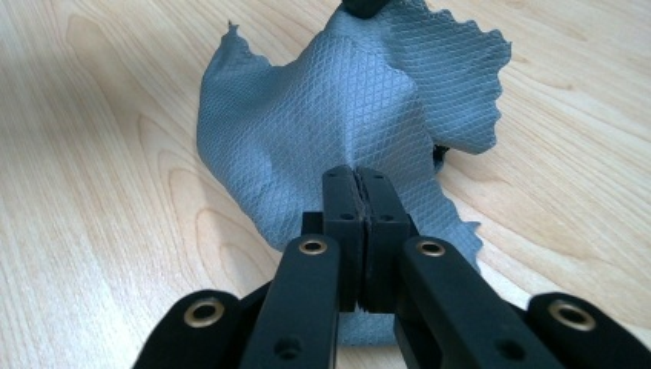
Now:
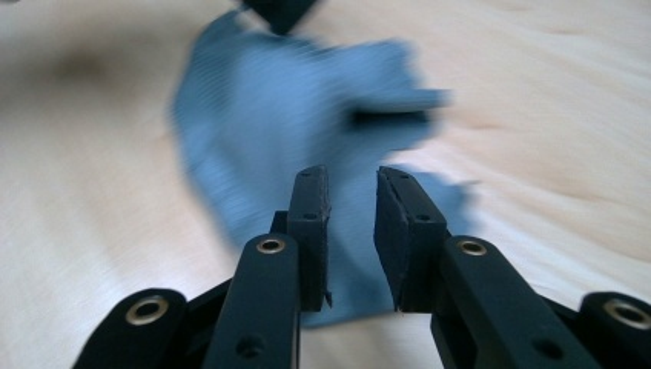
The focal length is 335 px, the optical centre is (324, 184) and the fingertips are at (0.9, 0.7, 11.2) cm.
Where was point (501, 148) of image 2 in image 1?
[505, 201]
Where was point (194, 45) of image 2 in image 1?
[202, 78]
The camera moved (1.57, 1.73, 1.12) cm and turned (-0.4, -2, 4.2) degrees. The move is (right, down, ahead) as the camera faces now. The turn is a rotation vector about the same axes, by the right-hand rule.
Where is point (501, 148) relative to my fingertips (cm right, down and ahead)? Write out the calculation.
Match in image 1: (505, 201)
Lens distortion: small
Without the rotation = (505, 201) rotated by (0.4, 2, -4.2) degrees = (521, 185)
Parallax in y = 185 - 148 = 37 px
Pixels from centre = 185 - 184 = 1 px
Depth = (focal length · move down - pixels from centre · move ahead) / parallax = (335 · 1.73 - 1 · 1.12) / 37 = (579.55 - 1.12) / 37 = 578.43 / 37 = 15.6 cm
Right of the camera = (x - centre x) · depth / focal length = (501 - 324) · 15.6 / 335 = 8.2 cm
Down from the camera = (y - centre y) · depth / focal length = (148 - 184) · 15.6 / 335 = -1.7 cm
Offset = (right, down, depth) - fingertips = (8.2, -1.7, 15.6) - (0.9, 0.7, 11.2) = (7.3, -2.4, 4.4) cm
Between the fingers? no
